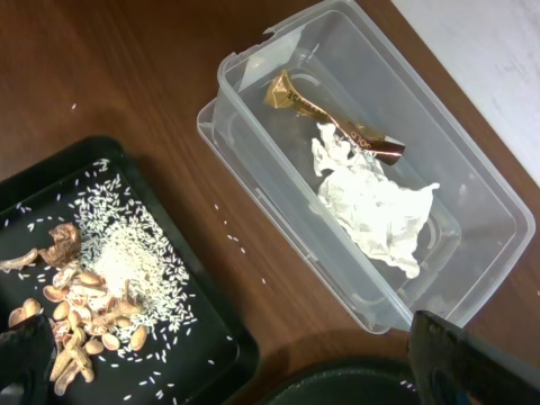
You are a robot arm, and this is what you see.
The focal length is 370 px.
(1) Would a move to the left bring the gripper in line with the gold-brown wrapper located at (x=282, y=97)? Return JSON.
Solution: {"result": false}
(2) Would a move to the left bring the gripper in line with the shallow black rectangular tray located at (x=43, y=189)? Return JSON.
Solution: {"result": true}
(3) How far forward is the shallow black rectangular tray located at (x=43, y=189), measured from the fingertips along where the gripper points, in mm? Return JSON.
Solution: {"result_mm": 257}
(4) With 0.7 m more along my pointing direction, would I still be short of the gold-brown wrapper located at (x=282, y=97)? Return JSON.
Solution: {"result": false}
